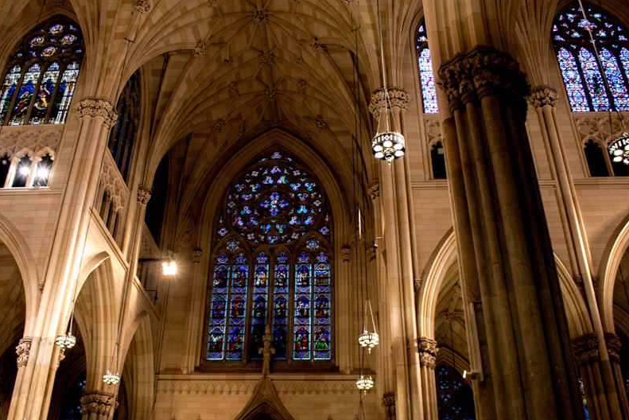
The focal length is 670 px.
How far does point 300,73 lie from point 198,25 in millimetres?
4575

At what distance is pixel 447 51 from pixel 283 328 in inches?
645

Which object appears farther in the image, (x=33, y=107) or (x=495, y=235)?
(x=33, y=107)

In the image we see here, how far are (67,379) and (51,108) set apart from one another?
1083 centimetres

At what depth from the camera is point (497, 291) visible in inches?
322

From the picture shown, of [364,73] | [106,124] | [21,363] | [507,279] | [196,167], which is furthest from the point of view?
[196,167]

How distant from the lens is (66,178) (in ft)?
56.7

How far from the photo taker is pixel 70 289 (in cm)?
1578

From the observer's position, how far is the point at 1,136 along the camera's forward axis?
18.6 m

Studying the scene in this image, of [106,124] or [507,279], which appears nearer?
[507,279]

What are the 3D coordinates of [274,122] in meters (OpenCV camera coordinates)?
(-1.69, -3.72, 28.21)

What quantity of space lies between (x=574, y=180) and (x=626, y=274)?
3888 mm

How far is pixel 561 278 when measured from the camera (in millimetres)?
15085

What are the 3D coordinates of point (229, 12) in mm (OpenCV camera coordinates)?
(-2914, -6766, 22762)

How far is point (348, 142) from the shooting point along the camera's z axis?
26416mm

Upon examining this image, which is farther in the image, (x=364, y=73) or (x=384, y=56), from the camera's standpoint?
(x=364, y=73)

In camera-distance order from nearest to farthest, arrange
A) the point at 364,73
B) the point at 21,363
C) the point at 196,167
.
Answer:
the point at 21,363 < the point at 364,73 < the point at 196,167

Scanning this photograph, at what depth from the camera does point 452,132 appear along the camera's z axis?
393 inches

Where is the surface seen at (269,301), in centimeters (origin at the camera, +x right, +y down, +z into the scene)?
(-174, 352, 2552)

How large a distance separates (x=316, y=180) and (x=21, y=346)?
15.6 metres

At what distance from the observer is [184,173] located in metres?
27.4

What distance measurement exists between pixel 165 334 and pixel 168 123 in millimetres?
7833

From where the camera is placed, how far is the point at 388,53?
18.8 m
